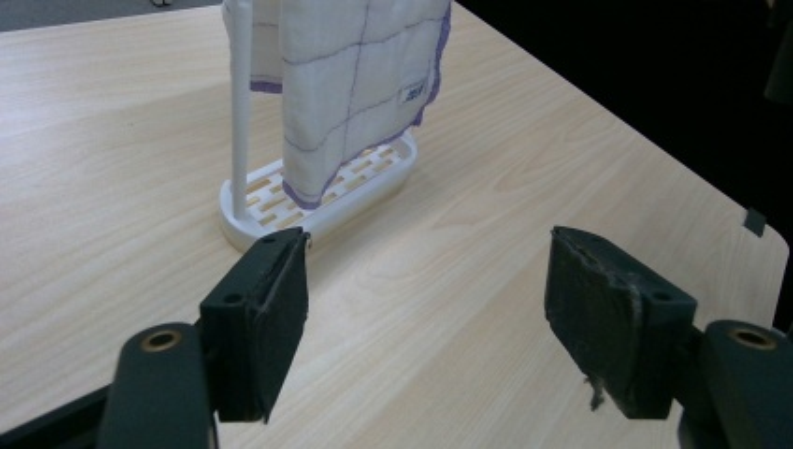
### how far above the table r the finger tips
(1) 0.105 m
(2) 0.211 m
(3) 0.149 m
3

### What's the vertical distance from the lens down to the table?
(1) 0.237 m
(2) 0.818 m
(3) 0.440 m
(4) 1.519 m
1

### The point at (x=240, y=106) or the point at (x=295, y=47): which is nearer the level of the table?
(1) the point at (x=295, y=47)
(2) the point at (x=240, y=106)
2

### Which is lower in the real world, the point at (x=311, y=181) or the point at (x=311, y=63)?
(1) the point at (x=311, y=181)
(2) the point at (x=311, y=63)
1

